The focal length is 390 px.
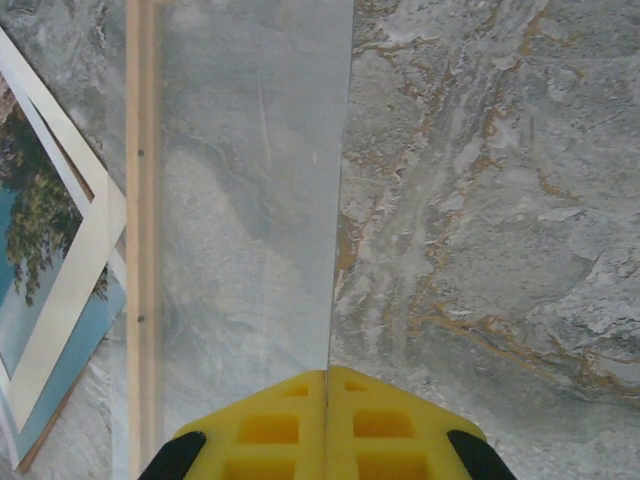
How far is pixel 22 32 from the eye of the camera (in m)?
0.401

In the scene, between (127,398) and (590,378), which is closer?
(590,378)

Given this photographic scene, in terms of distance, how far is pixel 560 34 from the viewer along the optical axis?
6.14 inches

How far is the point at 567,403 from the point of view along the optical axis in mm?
156

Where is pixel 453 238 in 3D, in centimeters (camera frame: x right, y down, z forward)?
(6.1, -0.1, 17.9)

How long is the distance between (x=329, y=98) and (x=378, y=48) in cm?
3.5

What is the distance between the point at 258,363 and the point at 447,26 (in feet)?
0.686

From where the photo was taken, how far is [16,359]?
16.21 inches

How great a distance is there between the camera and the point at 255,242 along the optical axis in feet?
0.788

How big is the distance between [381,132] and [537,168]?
0.074 meters

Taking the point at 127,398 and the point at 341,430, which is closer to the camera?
the point at 341,430

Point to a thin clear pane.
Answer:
(250, 200)

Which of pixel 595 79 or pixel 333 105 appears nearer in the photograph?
pixel 595 79

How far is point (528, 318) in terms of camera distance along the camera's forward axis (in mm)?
163

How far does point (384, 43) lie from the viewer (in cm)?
19.5

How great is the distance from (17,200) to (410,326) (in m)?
0.432

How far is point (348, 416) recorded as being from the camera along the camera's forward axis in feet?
0.227

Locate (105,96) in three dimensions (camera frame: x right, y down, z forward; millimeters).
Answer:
(-181, -121, 325)
